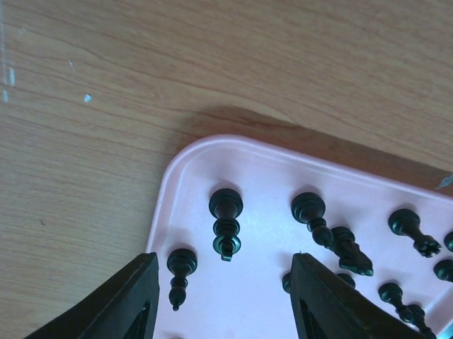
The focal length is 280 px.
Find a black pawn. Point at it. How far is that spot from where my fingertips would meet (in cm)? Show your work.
Where the fingertips would meet: pixel (225, 270), depth ≈ 9.5 cm
Black pawn: pixel (181, 263), depth ≈ 17.2 cm
Forward = object depth − fingertip depth = 17.2 − 9.5 = 7.7 cm
Right of the fingertips ≈ -2.7 cm
Down from the fingertips ≈ 2.3 cm
Straight-line distance = √(forward² + right² + down²) = √(7.7² + (-2.7)² + 2.3²) = 8.5 cm
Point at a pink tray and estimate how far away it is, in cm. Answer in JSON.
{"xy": [238, 300], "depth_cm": 19.9}
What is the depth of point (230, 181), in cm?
15.6
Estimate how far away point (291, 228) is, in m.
0.172
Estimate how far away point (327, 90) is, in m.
0.138
